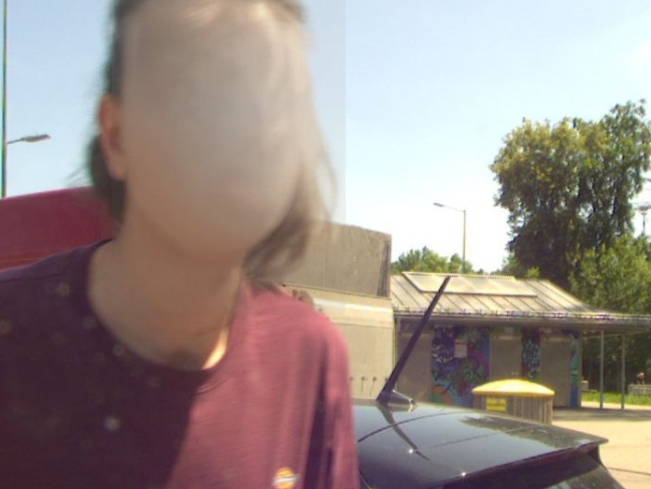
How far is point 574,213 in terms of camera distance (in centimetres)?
6310

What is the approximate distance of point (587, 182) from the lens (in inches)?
2486

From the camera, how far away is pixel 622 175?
63054 millimetres

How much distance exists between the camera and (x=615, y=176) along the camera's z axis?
61837 millimetres

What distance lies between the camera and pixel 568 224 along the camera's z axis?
64681 mm
